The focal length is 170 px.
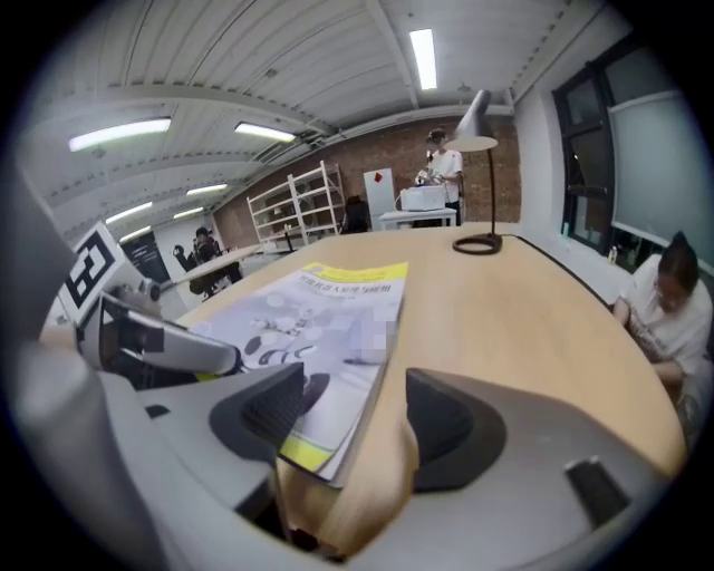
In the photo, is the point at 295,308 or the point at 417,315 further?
the point at 417,315

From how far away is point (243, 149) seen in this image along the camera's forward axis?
2.814 m

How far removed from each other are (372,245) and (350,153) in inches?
151.45

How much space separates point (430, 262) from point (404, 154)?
3647 mm

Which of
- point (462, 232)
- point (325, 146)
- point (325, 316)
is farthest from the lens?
point (325, 146)

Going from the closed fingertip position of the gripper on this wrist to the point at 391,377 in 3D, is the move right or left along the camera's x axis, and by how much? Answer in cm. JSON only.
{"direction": "right", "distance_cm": 4.5}

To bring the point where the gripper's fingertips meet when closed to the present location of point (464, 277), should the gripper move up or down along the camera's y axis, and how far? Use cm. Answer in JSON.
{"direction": "up", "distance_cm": 6.7}

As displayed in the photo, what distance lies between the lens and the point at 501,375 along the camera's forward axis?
0.124m

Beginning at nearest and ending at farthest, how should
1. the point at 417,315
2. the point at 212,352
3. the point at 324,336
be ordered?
the point at 212,352 → the point at 324,336 → the point at 417,315

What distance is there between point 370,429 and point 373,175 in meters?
3.434

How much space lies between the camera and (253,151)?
10.010 ft

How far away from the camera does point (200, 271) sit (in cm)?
125.0

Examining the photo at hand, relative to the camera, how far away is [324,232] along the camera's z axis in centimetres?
456.6

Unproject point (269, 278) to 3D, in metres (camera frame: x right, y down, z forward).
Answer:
(-0.293, -0.020, 0.537)

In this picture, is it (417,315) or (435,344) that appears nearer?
(435,344)

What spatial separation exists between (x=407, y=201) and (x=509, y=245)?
62.49 inches

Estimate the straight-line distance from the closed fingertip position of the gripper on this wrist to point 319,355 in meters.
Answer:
0.041

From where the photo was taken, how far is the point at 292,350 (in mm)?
146

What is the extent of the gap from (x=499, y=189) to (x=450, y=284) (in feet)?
12.210

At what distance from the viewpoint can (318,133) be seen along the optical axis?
289.1 centimetres

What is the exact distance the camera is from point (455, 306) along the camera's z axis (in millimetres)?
239

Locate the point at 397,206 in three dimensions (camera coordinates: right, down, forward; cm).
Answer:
(91.1, -166.1, 336.2)

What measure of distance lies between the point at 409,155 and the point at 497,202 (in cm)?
194.3

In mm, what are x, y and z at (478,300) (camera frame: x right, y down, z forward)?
(198, 27, 236)

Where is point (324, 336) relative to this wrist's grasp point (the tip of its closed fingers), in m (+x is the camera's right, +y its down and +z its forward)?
(-0.024, -0.001, 0.054)

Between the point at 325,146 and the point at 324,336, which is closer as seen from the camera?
the point at 324,336

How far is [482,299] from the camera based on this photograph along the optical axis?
9.28 inches
